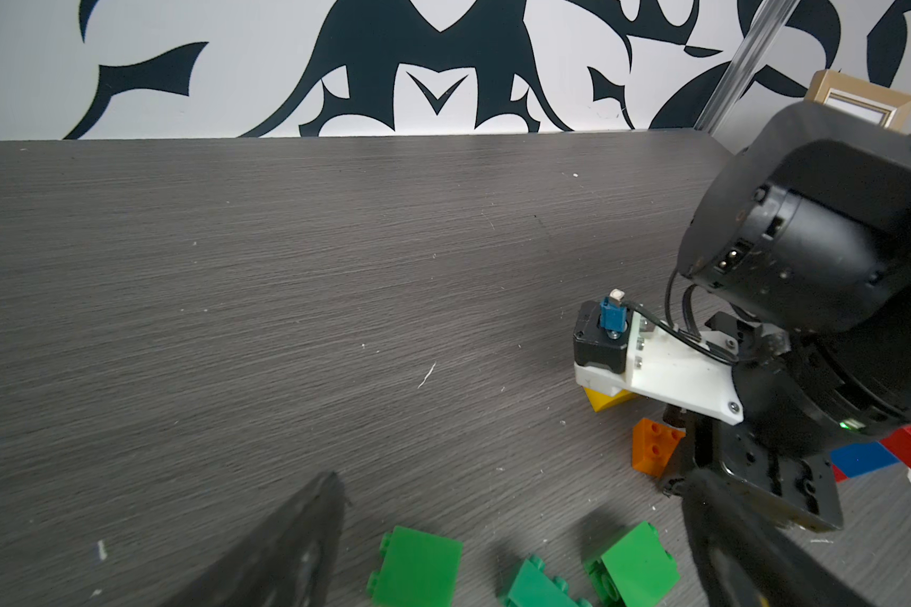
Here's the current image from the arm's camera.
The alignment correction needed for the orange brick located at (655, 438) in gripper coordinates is 4.5in to the right and 5.1in down.
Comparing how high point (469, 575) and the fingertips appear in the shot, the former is lower.
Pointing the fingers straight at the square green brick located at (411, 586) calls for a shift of 1.9in to the left and 4.6in down.
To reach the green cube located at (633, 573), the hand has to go right.
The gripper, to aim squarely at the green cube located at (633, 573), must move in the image down.
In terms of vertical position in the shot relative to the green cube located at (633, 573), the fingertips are further up.
